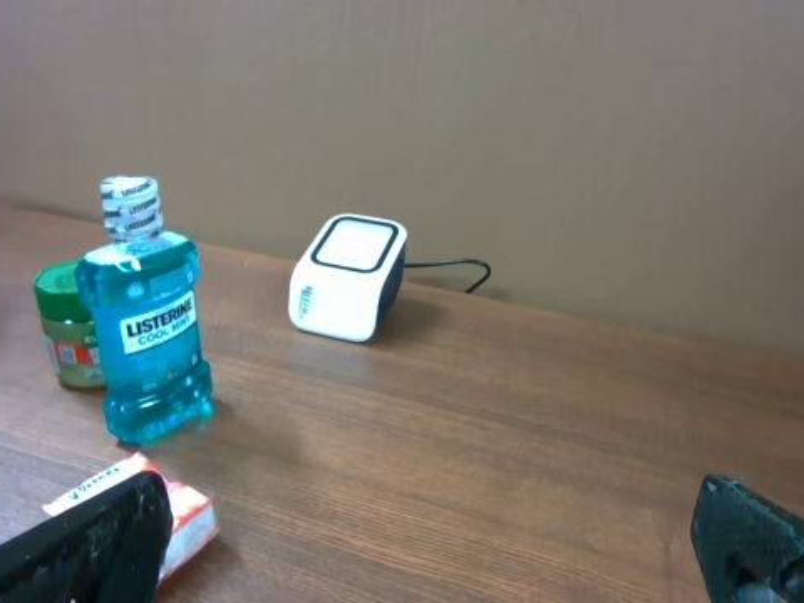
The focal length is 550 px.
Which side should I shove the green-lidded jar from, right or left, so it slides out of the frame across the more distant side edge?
left

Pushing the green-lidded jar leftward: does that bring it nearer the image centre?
no

